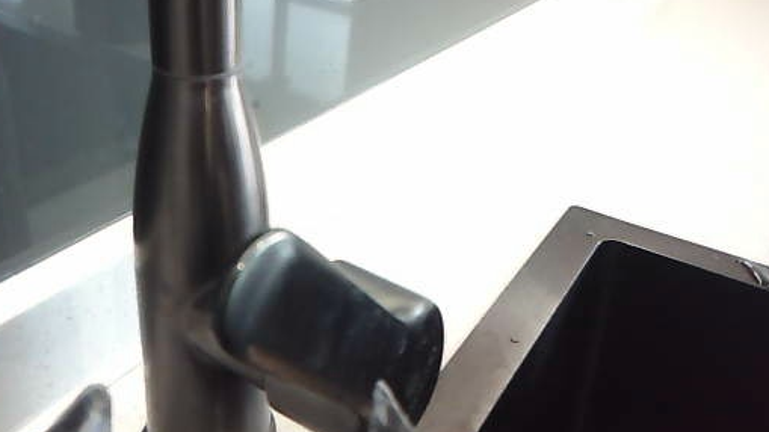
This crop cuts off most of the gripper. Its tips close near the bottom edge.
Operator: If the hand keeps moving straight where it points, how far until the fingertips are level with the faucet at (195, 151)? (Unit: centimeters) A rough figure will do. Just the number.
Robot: 9
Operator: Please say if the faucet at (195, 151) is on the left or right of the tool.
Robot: left
